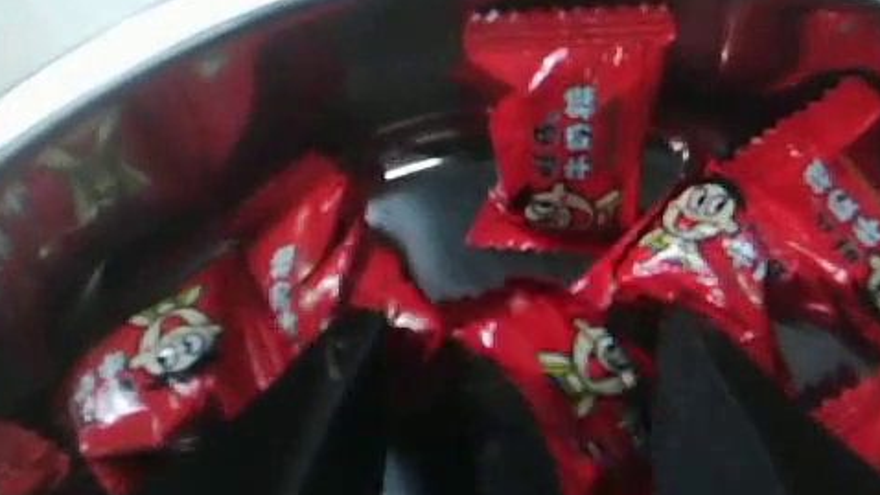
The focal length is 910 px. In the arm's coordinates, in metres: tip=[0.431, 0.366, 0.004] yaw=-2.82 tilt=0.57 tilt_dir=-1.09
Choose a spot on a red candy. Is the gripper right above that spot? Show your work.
Red candy: pixel (577, 70)
Spot straight below the gripper: (527, 373)
Error right in the picture ≈ 0.007 m
Error up in the picture ≈ 0.040 m
Picture right, in the arm's axes = (cos(yaw), sin(yaw)) = (cos(-2.82), sin(-2.82)) = (-0.949, -0.316)
Picture up, in the arm's axes = (-sin(yaw), cos(yaw)) = (0.316, -0.949)
Move = error right × picture right + error up × picture up = 0.007 × (-0.949, -0.316) + 0.040 × (0.316, -0.949) = (0.006, -0.040) m
Goal = tip + move = (0.431, 0.366) + (0.006, -0.040) = (0.437, 0.326) m
Length of the move = √(0.006² + (-0.040)²) = 0.040 m
Lined up (within 0.02 m)? 0.040 ≥ 0.02, so no
